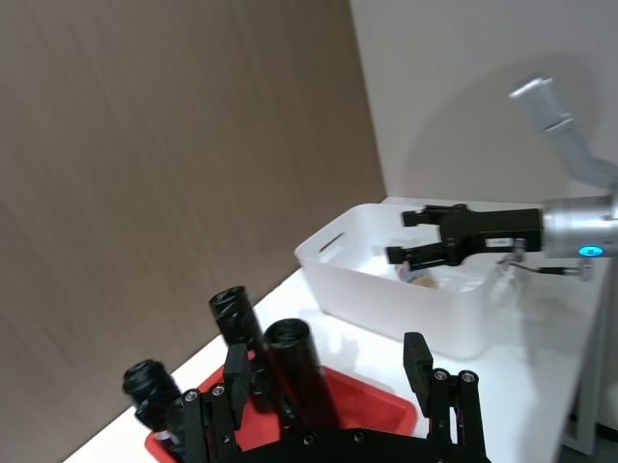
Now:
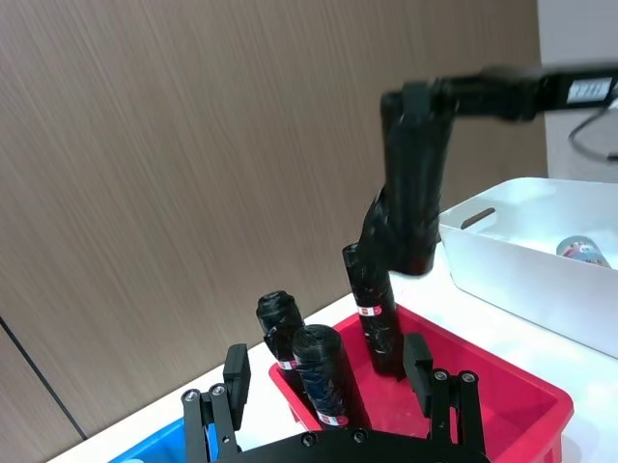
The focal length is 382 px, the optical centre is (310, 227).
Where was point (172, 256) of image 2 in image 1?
[6, 336]
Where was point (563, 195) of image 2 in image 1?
[396, 217]
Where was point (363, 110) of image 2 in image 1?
[215, 151]
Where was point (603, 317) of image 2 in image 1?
[432, 325]
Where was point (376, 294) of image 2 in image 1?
[247, 340]
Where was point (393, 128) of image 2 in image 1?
moved
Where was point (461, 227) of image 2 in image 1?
[319, 252]
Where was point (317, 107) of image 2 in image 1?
[167, 152]
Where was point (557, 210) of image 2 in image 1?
[393, 230]
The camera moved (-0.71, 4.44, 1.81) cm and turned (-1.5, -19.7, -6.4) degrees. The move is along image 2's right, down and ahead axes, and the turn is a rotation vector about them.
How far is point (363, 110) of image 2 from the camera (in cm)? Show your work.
Match in image 1: (215, 151)
Lens distortion: small
Without the rotation = (215, 151) rotated by (1.5, 19.7, 6.4) degrees = (357, 140)
Shift in y = 140 - 110 = 30 px
Pixels from centre = 140 - 227 = -87 px
Depth = (focal length * move down - pixels from centre * move ahead) / shift = (382 * 4.44 - (-87) * 1.81) / 30 = (1696.08 - (-157.47)) / 30 = 1853.55 / 30 = 61.8 cm
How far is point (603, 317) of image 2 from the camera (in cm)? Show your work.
Match in image 1: (432, 325)
Lens distortion: small
Without the rotation = (432, 325) rotated by (1.5, 19.7, 6.4) degrees = (585, 356)
Shift in y = 356 - 317 = 39 px
Pixels from centre = 356 - 227 = 129 px
Depth = (focal length * move down - pixels from centre * move ahead) / shift = (382 * 4.44 - 129 * 1.81) / 39 = (1696.08 - 233.49) / 39 = 1462.59 / 39 = 37.5 cm
